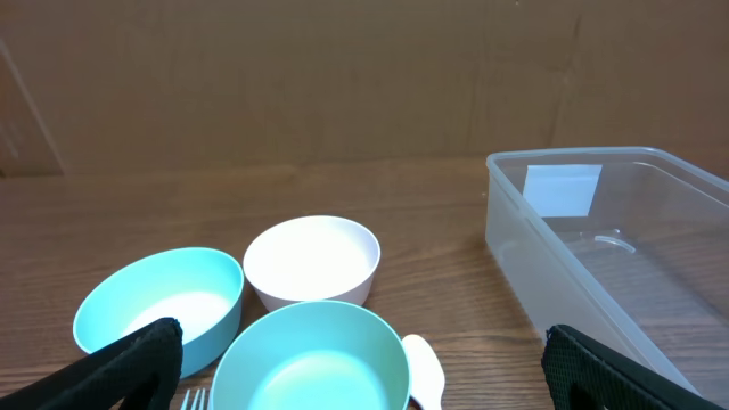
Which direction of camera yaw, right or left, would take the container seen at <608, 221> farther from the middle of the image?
left
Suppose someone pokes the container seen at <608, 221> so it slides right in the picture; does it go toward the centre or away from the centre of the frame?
away from the centre
